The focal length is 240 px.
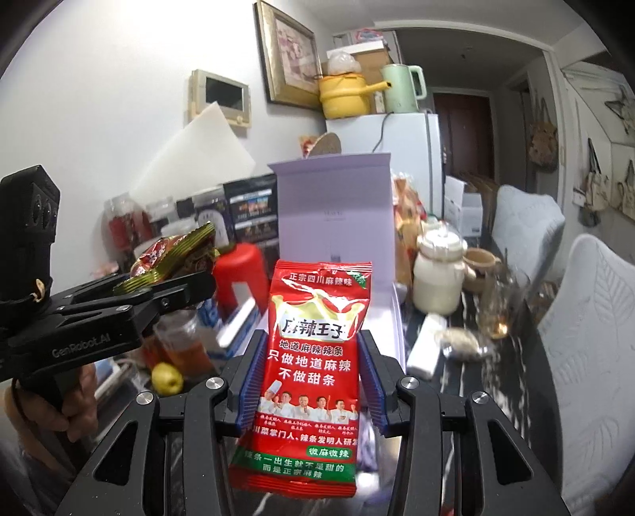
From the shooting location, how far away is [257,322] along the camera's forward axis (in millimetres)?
401

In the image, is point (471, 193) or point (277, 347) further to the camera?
point (471, 193)

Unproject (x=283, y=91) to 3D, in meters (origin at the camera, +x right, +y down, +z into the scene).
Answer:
(-0.106, -0.660, 0.722)

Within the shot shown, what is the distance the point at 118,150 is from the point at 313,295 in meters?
0.509

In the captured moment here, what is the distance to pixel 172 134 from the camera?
43.8cm

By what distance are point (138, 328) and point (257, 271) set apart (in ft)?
1.097

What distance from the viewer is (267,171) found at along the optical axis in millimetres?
791

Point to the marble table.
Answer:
(512, 381)

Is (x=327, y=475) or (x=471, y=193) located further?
(x=471, y=193)

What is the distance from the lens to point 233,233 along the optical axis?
424 mm

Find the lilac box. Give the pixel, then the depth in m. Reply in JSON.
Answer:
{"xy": [337, 214], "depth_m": 0.448}

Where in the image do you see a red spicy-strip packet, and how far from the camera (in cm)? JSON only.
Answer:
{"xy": [313, 381], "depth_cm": 10.1}

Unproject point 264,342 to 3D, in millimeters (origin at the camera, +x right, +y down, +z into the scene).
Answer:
(-22, 32, 106)

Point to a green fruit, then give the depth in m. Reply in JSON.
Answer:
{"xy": [169, 376], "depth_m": 0.303}

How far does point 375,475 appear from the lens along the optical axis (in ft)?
0.638

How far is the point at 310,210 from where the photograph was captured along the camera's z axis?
1.512 feet

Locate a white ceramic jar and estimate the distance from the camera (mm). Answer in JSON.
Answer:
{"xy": [441, 273], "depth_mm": 369}

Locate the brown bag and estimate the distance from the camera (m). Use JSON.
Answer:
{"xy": [174, 254], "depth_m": 0.138}

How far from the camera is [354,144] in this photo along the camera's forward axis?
3.218 ft

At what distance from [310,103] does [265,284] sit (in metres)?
0.914

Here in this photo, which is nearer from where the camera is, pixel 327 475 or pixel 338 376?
pixel 327 475

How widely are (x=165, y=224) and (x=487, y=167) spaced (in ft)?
13.238

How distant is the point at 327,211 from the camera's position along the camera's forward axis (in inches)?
17.83
